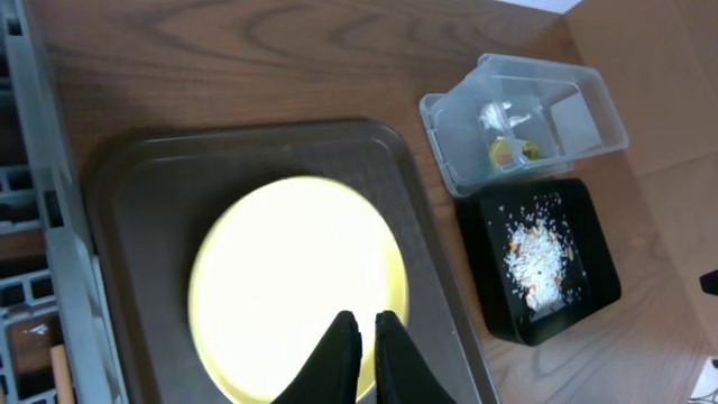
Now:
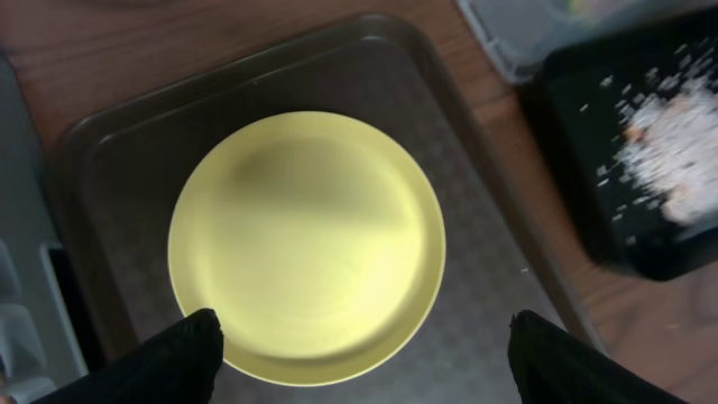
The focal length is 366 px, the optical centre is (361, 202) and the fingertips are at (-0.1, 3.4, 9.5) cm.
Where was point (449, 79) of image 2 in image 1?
[422, 183]
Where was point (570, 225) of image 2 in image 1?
[479, 302]
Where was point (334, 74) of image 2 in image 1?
[345, 159]
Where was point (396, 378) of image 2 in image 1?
out of view
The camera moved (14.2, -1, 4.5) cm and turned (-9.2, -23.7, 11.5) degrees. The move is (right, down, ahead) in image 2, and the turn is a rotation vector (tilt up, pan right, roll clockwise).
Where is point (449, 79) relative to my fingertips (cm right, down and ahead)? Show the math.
In image 1: (422, 183)
Lens distortion: small
With the camera's turn undone = (422, 183) rotated by (9.2, 23.7, -11.5) degrees = (590, 82)
Parallax in x = 590 - 449 = 141 px
Pixels from centre = 590 - 361 = 229 px
Depth = (focal length × move right - pixels from centre × move ahead) / parallax = (366 × 14.2 - 229 × 4.5) / 141 = (5197.2 - 1030.5) / 141 = 4166.7 / 141 = 29.6 cm
Right of the camera = (x - centre x) × depth / focal length = (449 - 361) × 29.6 / 366 = 7.1 cm
Down from the camera = (y - centre y) × depth / focal length = (79 - 202) × 29.6 / 366 = -9.9 cm
From the fingertips = (right, down, depth) - fingertips = (7.1, -9.9, 29.6) - (-0.1, 3.4, 9.5) = (7.2, -13.3, 20.1) cm
Between the fingers? no
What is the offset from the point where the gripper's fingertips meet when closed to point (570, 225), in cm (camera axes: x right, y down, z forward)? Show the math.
In image 1: (479, 302)
Lens distortion: small
With the camera's turn undone = (479, 302) rotated by (9.2, 23.7, -11.5) degrees = (695, 210)
Parallax in x = 695 - 570 = 125 px
Pixels from centre = 695 - 361 = 334 px
Depth = (focal length × move right - pixels from centre × move ahead) / parallax = (366 × 14.2 - 334 × 4.5) / 125 = (5197.2 - 1503) / 125 = 3694.2 / 125 = 29.6 cm
Right of the camera ≈ 17.1 cm
Down from the camera ≈ 1.8 cm
From the fingertips = (right, down, depth) - fingertips = (17.1, 1.8, 29.6) - (-0.1, 3.4, 9.5) = (17.2, -1.6, 20.1) cm
Between the fingers? no
